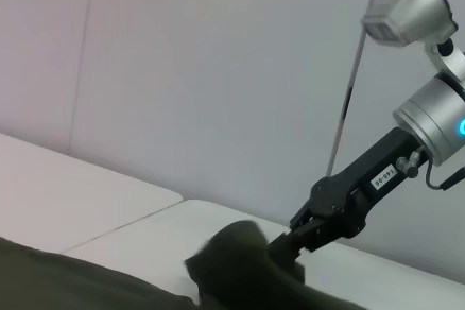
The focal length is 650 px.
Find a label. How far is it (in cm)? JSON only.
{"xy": [388, 174], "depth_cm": 52.7}
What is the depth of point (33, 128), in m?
0.944
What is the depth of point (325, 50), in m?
0.810
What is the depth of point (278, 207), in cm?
87.3
